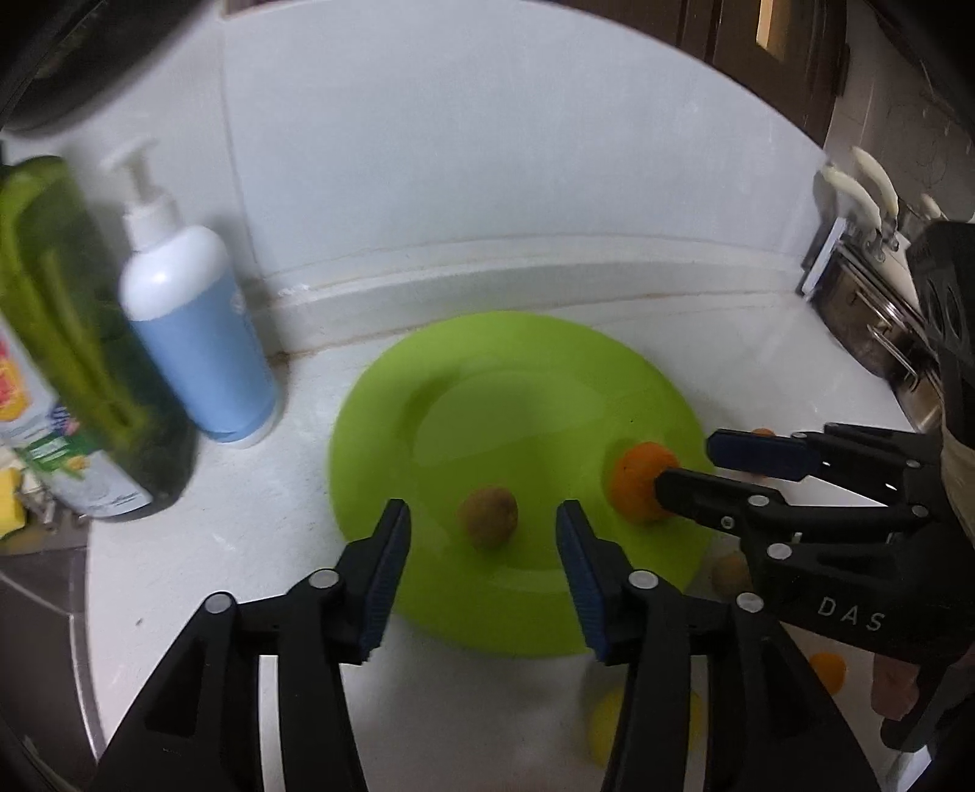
Viewed from the camera, which direction does the orange at pixel column 637, row 482 move if it trades places with the small brown fruit at pixel column 489, row 515: left or right?
left
Would a hand coming straight in from the left edge of the frame pass the orange at pixel column 637, row 482's horizontal position before reaching the small brown fruit at pixel column 489, row 515's?
no
